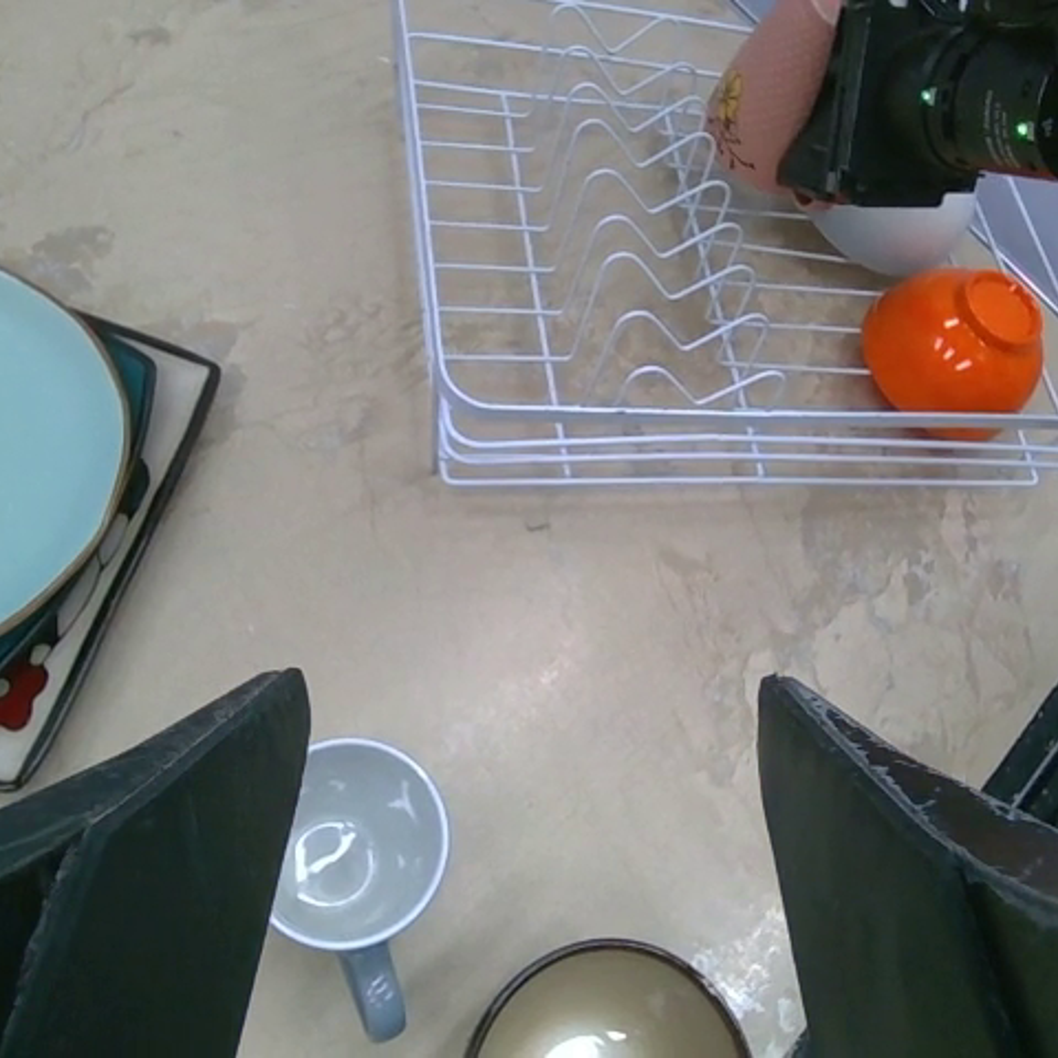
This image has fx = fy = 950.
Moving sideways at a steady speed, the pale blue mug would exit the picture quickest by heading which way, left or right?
left

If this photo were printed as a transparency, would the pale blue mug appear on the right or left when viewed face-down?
right

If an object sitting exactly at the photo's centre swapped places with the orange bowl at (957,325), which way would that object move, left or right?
right

